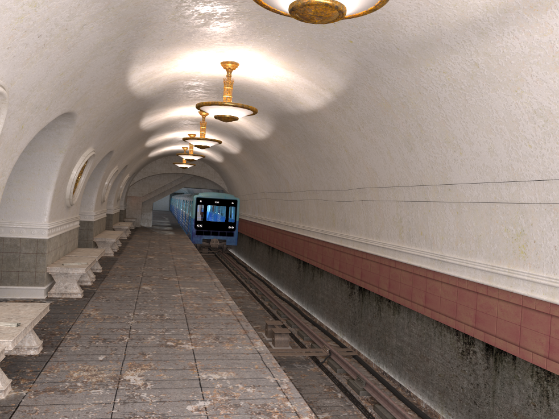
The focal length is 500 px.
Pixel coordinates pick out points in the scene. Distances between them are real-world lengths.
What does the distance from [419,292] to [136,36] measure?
17.2 feet

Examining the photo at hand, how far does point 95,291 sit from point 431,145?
6304 millimetres

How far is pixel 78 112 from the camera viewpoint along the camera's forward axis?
7.13 metres

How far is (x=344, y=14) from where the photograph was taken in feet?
11.3

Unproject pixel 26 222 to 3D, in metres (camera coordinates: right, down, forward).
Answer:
(-4.08, 0.20, 8.15)

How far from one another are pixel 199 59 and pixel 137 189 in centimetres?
2049

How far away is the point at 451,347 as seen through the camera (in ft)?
22.4

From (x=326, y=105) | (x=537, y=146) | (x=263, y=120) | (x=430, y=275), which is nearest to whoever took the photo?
(x=537, y=146)

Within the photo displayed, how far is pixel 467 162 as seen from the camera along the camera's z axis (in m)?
6.05

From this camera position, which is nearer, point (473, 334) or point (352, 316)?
point (473, 334)

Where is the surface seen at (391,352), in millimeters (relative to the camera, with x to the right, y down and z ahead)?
(1888, 2416, 8512)

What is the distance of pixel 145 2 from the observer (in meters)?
4.98

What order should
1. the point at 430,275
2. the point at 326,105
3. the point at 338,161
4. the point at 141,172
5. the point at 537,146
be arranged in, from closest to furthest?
the point at 537,146 → the point at 430,275 → the point at 326,105 → the point at 338,161 → the point at 141,172

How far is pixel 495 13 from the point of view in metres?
4.24

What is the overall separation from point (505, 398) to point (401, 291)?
2567 millimetres

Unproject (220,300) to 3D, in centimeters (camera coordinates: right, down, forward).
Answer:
(-104, 162, 898)

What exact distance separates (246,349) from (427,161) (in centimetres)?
347

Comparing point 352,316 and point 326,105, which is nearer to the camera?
point 326,105

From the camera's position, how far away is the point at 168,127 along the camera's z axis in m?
15.2

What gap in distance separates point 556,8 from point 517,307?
10.3 feet

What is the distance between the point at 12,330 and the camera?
14.8 feet

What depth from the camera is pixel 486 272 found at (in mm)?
6010
